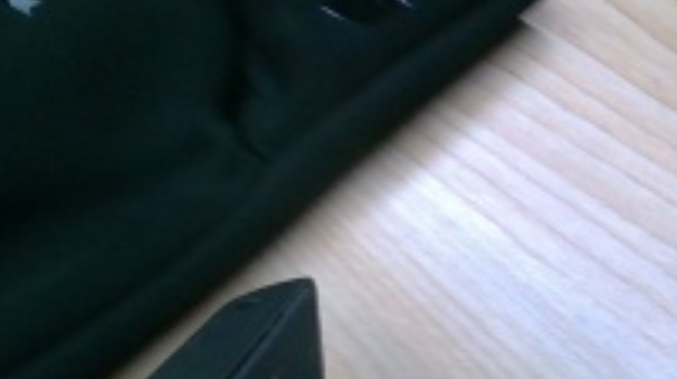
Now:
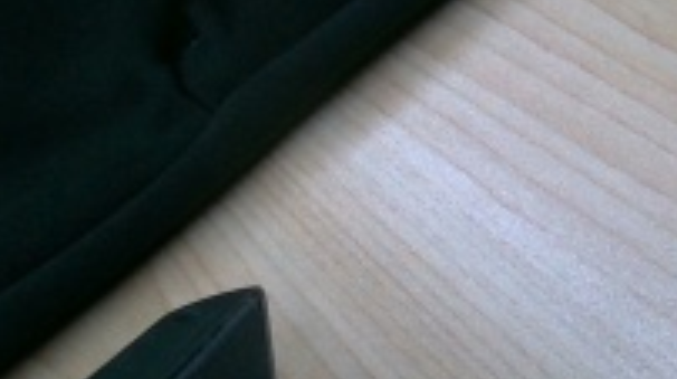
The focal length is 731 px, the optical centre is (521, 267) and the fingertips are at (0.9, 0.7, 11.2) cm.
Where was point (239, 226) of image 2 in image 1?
[290, 266]
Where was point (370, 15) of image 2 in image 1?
[410, 77]
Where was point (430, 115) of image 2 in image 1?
[463, 169]
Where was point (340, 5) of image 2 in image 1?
[383, 68]
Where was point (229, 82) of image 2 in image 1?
[285, 137]
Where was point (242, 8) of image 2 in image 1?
[297, 71]
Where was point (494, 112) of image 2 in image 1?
[520, 167]
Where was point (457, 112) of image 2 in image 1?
[487, 166]
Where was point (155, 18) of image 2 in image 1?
[221, 79]
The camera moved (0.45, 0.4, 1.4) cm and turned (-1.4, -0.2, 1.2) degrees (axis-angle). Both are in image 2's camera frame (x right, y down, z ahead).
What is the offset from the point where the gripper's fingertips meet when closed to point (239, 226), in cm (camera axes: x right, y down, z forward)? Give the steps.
Same point in image 1: (290, 266)
Lens distortion: small
With the camera's turn undone = (290, 266) rotated by (1.4, 0.2, -1.2) degrees = (293, 253)
Shift in x = 293 - 239 = 54 px
Pixels from centre = 293 - 521 = -228 px
Depth = (focal length * move right - pixels from centre * move ahead) / shift = (731 * 0.45 - (-228) * 1.4) / 54 = (328.95 - (-319.2)) / 54 = 648.15 / 54 = 12.0 cm
Right of the camera = (x - centre x) * depth / focal length = (239 - 521) * 12.0 / 731 = -4.6 cm
Down from the camera = (y - centre y) * depth / focal length = (226 - 267) * 12.0 / 731 = -0.7 cm
Offset = (right, down, depth) - fingertips = (-4.6, -0.7, 12.0) - (0.9, 0.7, 11.2) = (-5.5, -1.4, 0.8) cm
If I closed now, would that point be between the fingertips? no
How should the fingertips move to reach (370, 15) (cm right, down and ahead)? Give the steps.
Same point in image 1: (410, 77)
Lens distortion: small
With the camera's turn undone = (410, 77) rotated by (1.4, 0.2, -1.2) degrees = (408, 60)
Shift in y = 60 - 15 = 45 px
Pixels from centre = 60 - 267 = -207 px
Depth = (focal length * move down - pixels from centre * move ahead) / shift = (731 * 0.4 - (-207) * 1.4) / 45 = (292.4 - (-289.8)) / 45 = 582.2 / 45 = 12.9 cm
Right of the camera = (x - centre x) * depth / focal length = (370 - 521) * 12.9 / 731 = -2.7 cm
Down from the camera = (y - centre y) * depth / focal length = (15 - 267) * 12.9 / 731 = -4.4 cm
Offset = (right, down, depth) - fingertips = (-2.7, -4.4, 12.9) - (0.9, 0.7, 11.2) = (-3.6, -5.1, 1.7) cm
If I closed now, would that point be between the fingertips? no
